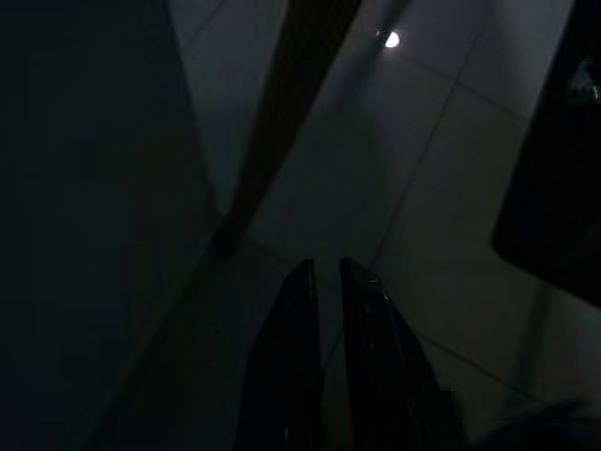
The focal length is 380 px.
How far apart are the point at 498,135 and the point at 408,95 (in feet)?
0.749

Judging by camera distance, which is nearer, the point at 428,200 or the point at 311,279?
the point at 311,279

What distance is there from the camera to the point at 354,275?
0.096 meters

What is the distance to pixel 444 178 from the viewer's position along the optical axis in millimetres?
810

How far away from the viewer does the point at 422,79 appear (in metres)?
0.874

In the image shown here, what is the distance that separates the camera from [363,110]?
833 mm

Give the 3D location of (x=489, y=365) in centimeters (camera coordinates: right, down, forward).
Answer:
(36.6, 26.6, 71.4)

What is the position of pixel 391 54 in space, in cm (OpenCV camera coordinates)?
(21.7, -40.9, 88.2)

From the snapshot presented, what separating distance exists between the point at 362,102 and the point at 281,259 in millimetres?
405

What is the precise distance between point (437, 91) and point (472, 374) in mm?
620

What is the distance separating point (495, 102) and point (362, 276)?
3.129ft

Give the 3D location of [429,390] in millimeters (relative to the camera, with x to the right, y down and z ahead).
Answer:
(24, 30, 69)

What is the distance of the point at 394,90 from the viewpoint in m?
0.857

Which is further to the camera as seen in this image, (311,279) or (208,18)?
(208,18)

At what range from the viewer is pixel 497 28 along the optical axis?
0.941 metres

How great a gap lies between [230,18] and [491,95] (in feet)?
2.106

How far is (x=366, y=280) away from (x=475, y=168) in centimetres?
83.3

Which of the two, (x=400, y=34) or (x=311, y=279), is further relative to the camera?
(x=400, y=34)

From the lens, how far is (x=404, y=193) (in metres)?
0.789

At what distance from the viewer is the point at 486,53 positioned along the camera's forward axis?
91.7cm

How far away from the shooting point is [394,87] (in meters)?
0.859
